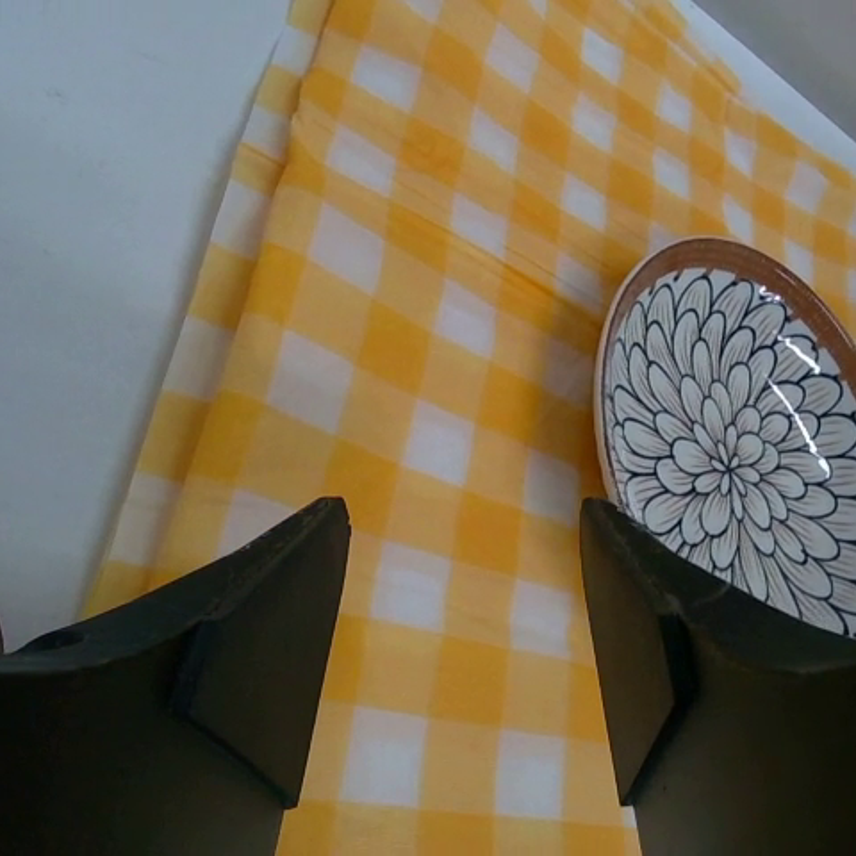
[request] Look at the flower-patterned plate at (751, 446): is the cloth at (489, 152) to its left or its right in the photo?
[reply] left
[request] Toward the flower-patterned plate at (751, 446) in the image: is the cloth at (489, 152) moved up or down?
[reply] down
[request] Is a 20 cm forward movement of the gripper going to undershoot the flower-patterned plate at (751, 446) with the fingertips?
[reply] no
